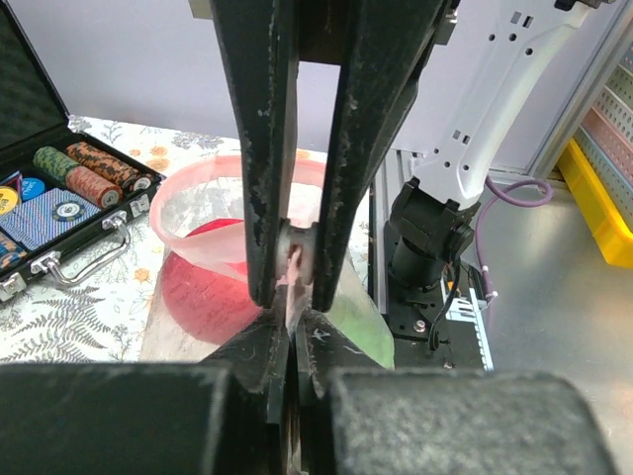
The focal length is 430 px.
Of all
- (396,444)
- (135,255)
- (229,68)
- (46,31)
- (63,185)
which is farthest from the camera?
(46,31)

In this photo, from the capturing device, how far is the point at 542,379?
0.111 ft

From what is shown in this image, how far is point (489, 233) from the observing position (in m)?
0.654

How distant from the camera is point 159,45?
697 millimetres

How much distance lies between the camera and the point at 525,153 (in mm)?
774

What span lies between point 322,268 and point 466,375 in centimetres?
6.5

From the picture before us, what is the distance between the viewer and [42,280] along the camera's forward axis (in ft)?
1.601

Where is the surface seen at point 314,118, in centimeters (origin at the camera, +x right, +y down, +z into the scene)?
(-0.5, -21.3, 76.4)

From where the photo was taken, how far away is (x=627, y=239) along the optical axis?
0.591 meters

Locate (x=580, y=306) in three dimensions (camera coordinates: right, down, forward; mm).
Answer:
(347, 91, 568)

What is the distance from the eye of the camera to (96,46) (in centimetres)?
70.5

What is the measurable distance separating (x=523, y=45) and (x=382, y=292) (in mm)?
300

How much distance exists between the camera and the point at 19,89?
0.604 metres

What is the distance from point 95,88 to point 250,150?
2.682ft

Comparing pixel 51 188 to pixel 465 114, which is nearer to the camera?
pixel 465 114

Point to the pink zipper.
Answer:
[195,252]

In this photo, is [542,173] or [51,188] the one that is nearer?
[51,188]
